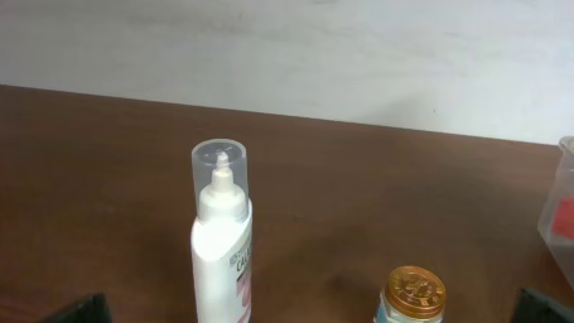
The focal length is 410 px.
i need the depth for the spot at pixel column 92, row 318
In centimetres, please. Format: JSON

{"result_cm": 8.9}

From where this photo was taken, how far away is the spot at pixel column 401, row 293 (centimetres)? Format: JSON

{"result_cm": 25.9}

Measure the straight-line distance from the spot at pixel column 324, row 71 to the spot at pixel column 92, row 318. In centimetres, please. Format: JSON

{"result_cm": 54.6}

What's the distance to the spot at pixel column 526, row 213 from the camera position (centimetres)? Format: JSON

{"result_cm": 43.6}

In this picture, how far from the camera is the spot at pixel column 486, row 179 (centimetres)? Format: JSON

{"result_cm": 49.7}

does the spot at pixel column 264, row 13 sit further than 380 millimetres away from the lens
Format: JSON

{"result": true}

